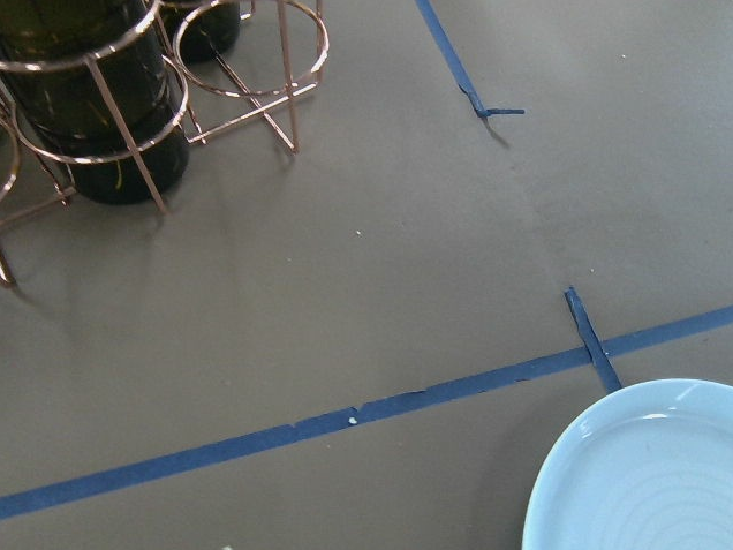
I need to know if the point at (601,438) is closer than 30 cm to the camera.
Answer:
Yes
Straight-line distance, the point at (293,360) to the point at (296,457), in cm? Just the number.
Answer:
5
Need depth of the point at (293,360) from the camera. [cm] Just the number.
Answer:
28
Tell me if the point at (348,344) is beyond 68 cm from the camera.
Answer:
No
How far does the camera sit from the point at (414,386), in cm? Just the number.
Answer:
28
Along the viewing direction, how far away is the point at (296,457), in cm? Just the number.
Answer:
26
